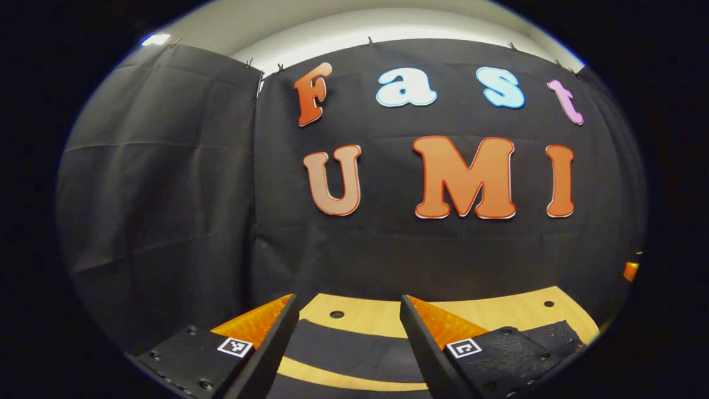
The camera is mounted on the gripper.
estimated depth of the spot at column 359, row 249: 79.4 cm
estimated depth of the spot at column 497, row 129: 51.4 cm
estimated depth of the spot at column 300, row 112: 85.4 cm
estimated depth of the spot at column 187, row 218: 58.1 cm
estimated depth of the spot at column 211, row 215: 68.6 cm
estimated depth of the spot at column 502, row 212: 54.2 cm
